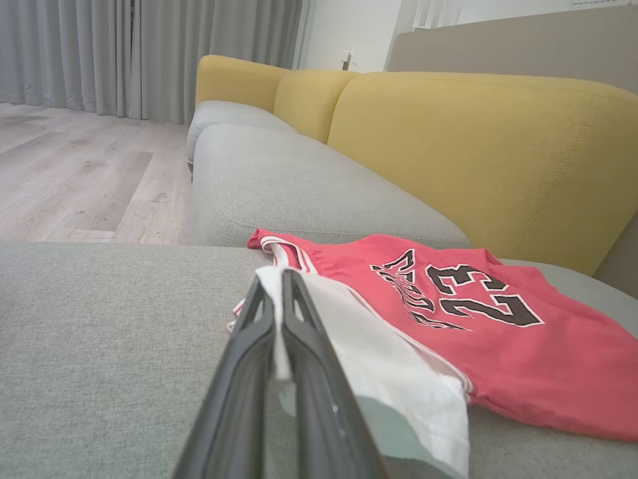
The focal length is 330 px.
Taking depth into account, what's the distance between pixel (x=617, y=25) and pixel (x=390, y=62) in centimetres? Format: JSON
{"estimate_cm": 106}

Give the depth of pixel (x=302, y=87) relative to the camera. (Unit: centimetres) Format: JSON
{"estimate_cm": 199}

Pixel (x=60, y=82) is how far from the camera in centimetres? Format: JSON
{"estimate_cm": 270}

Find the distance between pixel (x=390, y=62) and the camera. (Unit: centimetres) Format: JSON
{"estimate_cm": 175}

